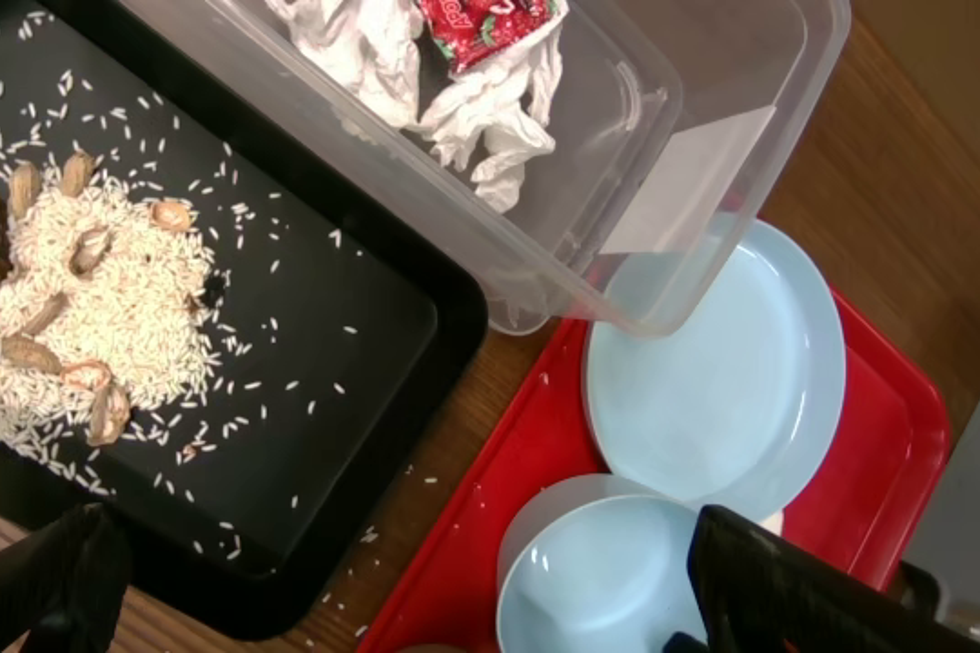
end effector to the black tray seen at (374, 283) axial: 0.207 metres
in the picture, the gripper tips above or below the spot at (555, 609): Above
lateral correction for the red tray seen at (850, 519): Right
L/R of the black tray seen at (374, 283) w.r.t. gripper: Left
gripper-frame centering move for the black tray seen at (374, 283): 0.017 metres to the left, then 0.039 metres down
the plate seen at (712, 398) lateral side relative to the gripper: Right
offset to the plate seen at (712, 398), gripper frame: 0.184 metres to the right, then 0.122 metres down, then 0.230 metres forward
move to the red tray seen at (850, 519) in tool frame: 0.296 metres to the right, then 0.215 metres down, then 0.225 metres forward
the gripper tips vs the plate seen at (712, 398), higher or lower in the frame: Lower
